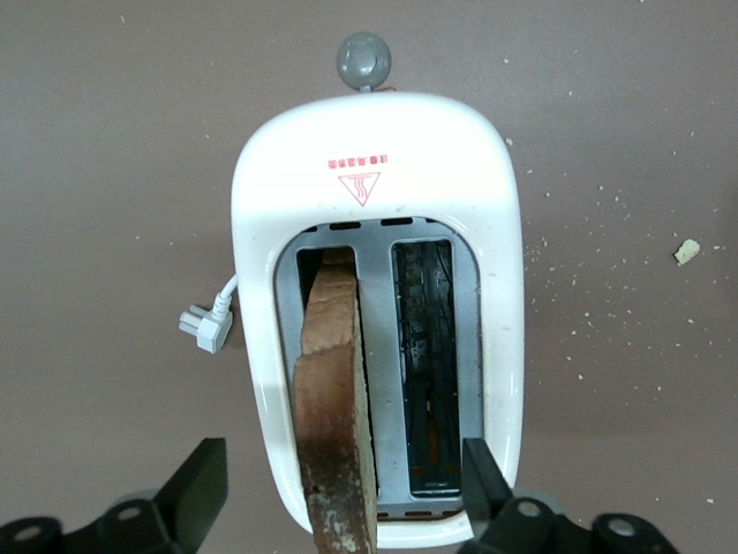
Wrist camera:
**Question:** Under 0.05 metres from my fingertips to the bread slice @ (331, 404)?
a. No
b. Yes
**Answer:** b

